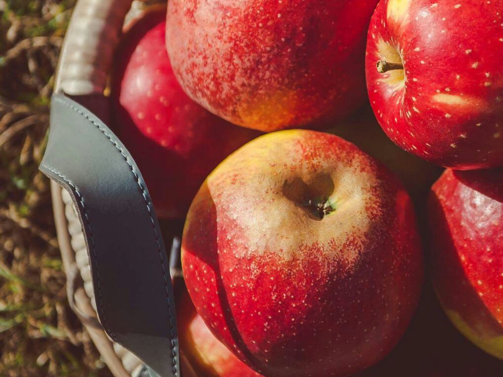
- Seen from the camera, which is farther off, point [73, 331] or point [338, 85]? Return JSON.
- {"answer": "point [73, 331]"}
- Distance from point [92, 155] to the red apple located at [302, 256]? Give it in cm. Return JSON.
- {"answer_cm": 7.8}
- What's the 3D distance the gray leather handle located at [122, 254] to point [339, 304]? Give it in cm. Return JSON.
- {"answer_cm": 7.0}
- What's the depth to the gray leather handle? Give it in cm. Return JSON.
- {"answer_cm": 33.8}
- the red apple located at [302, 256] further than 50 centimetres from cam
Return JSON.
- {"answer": false}
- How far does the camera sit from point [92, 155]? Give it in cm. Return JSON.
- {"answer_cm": 35.2}
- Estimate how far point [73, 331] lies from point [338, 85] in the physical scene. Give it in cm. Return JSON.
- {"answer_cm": 21.7}
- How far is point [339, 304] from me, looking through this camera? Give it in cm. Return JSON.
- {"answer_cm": 33.2}
